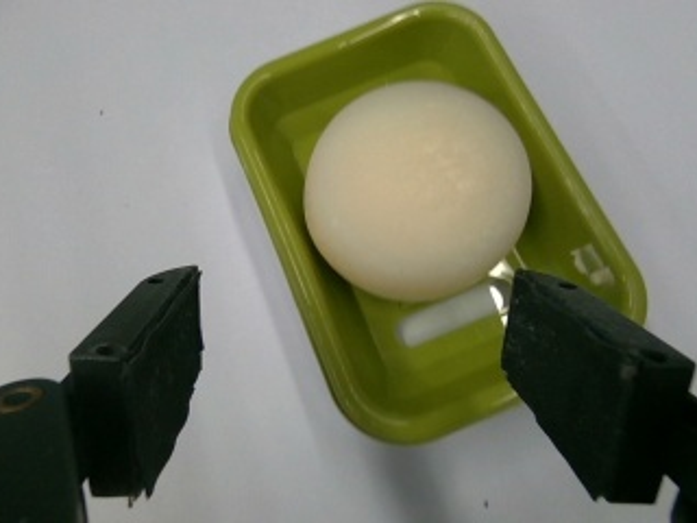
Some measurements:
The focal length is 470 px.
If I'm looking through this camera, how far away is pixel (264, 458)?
16.0 centimetres
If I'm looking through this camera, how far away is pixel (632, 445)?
7.0 centimetres
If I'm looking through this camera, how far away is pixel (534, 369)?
8.8 centimetres
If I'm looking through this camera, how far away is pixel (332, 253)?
14.0 centimetres
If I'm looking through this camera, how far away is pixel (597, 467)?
7.4 centimetres
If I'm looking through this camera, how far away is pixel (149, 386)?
6.6 centimetres
